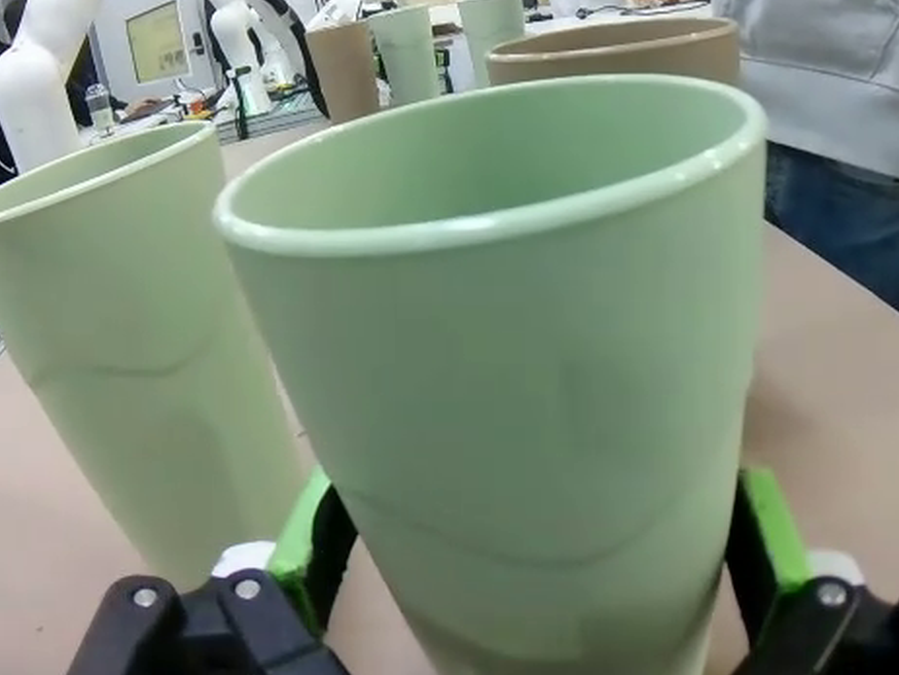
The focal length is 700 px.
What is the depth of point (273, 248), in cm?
7.2
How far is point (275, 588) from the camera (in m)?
0.088
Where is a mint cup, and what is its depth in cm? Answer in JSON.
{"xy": [508, 321], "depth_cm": 6.9}
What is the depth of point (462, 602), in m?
0.096
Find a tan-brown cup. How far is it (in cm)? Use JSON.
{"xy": [341, 49], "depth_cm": 87.4}
